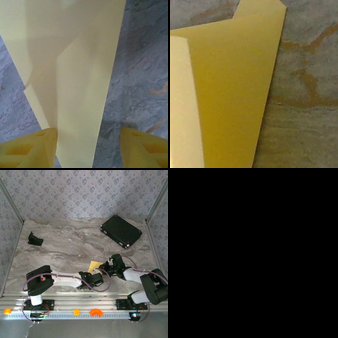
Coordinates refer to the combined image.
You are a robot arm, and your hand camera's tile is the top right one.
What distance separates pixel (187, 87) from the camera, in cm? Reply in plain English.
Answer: Measured from the camera, pixel (187, 87) is 9.6 centimetres away.
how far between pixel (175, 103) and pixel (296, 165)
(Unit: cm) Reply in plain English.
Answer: Taking depth into account, pixel (175, 103) and pixel (296, 165) are 4.6 centimetres apart.
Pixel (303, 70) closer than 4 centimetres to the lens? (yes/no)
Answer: no
